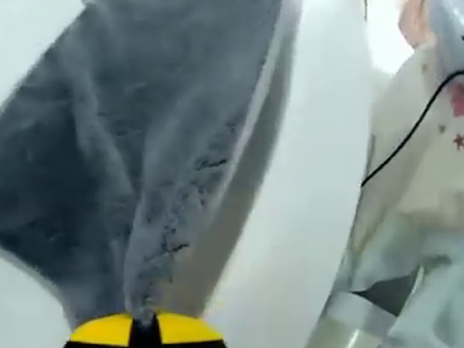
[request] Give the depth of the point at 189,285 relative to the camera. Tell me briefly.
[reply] Approximately 0.207 m.
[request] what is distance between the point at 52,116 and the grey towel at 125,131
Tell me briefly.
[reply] That's roughly 0.085 m.
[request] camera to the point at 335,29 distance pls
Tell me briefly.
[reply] I'd say 0.384 m.
